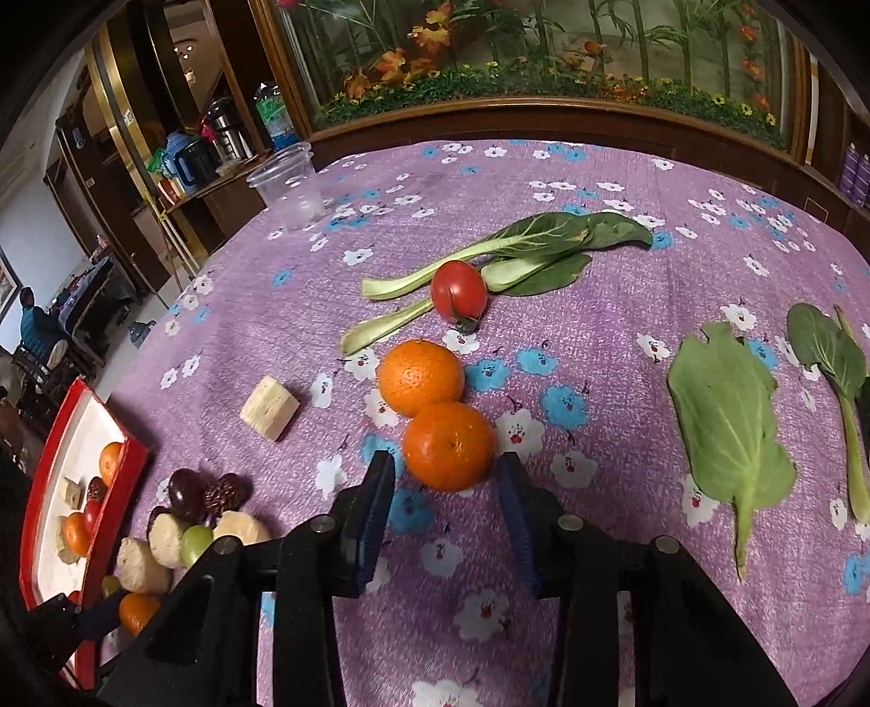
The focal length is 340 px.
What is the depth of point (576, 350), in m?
0.156
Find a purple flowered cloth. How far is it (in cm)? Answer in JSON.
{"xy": [566, 371], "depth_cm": 15.0}
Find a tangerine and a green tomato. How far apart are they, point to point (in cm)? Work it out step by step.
Tangerine: pixel (448, 445), depth: about 11.4 cm
Green tomato: pixel (197, 536), depth: about 11.1 cm
Difference across the image: about 12.7 cm
Depth difference = 11.4 - 11.1 = 0.3 cm
Distance = sqrt(difference across the image^2 + depth difference^2) = sqrt(12.7^2 + 0.3^2) = 12.7 cm
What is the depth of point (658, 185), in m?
0.252
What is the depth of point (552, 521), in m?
0.080
